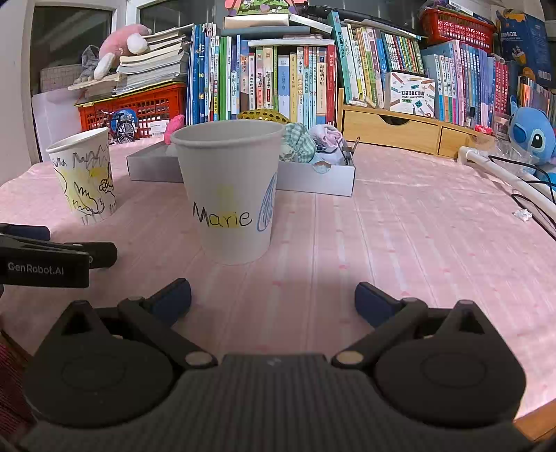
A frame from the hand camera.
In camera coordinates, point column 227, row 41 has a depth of 49.8 centimetres.
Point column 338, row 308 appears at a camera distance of 14.3 centimetres.
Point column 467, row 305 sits 7.3 centimetres from the camera.
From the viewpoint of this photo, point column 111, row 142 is 57.8 centimetres away.
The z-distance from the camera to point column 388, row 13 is 58.3 centimetres.
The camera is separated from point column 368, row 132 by 52.4 centimetres.
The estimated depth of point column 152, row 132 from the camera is 58.1 centimetres.
